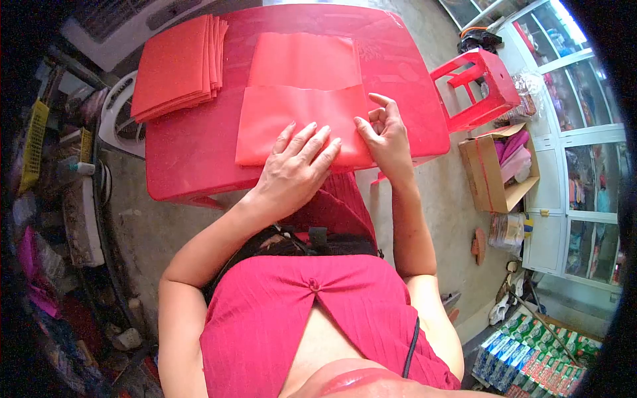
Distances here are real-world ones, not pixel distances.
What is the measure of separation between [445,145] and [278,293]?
42.3 cm

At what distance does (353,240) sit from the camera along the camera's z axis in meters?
0.439

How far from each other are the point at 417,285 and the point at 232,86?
488 mm

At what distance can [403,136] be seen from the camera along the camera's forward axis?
267 mm

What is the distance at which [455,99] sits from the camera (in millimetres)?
1024

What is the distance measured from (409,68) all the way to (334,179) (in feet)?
1.064

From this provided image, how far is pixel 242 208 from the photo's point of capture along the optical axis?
0.265 metres

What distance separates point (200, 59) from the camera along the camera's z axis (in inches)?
9.96

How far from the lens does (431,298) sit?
28.0 cm

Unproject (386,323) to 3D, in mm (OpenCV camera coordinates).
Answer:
(68, 123, 179)

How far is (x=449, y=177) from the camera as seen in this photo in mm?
946

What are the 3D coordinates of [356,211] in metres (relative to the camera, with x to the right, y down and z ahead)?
(0.081, 0.014, 0.467)

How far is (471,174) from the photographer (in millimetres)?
917

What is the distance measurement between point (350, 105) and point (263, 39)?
240mm

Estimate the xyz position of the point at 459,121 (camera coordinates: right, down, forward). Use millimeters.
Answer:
(687, -414, 784)

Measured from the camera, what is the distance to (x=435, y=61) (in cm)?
92.9

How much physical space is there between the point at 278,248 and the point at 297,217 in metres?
0.098
